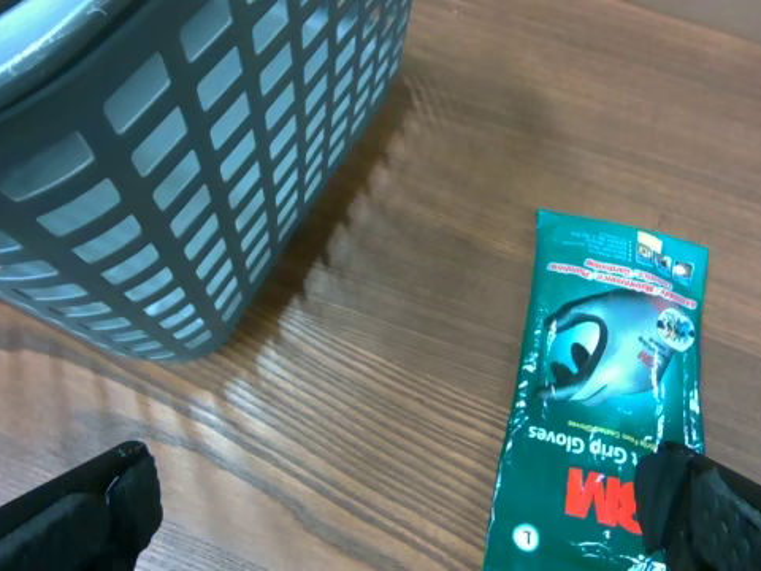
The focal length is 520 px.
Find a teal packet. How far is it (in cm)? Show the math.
Position in the image: (606, 394)
Edge pixels: (515, 389), (701, 419)
Span in the image = √((701 - 515)² + (419 - 389)²) = 188 px
Real span ≈ 12.9 cm
Distance from the camera = focal length × real span / span in the image = 520 × 12.9 / 188 = 35.7 cm
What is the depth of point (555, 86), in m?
0.51
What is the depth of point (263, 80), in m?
0.23
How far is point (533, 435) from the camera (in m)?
0.34
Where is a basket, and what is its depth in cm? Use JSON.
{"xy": [124, 145], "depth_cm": 16.4}
